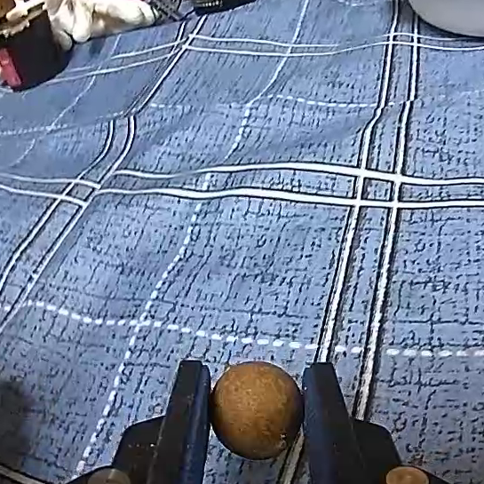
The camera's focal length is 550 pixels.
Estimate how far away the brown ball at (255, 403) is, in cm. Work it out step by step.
Real size ≈ 2.2 cm
Endpoints: (255, 361), (255, 459)
Size in the image = 459 - 361 = 98 px
Depth = focal length * real size / size in the image = 550 * 2.2 / 98 = 12.3 cm
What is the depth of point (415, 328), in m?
0.17
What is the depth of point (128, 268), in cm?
22.6
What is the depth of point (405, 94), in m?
0.28
